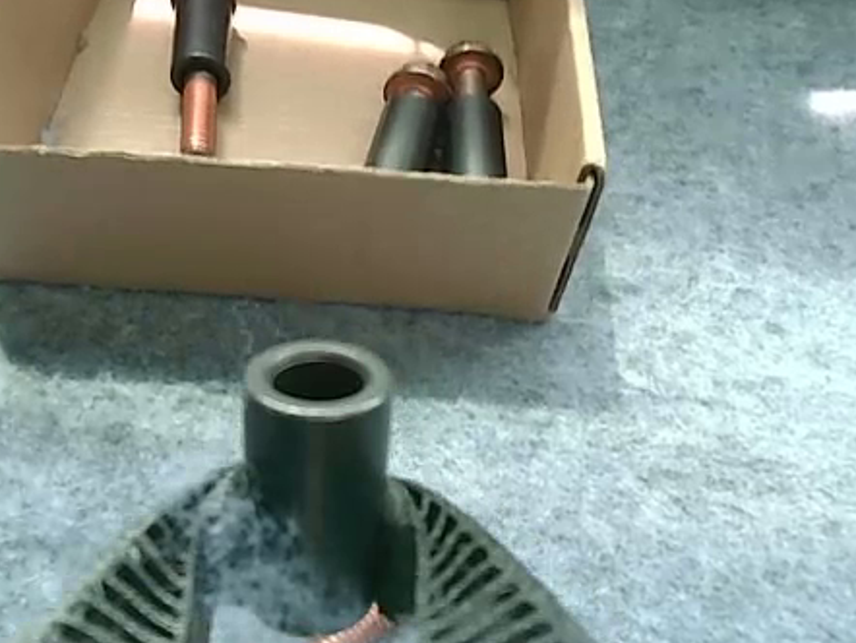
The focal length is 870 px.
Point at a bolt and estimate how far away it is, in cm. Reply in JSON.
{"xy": [206, 2], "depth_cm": 26.7}
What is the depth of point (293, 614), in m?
0.105
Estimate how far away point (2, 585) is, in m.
0.182
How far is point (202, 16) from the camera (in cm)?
26.4
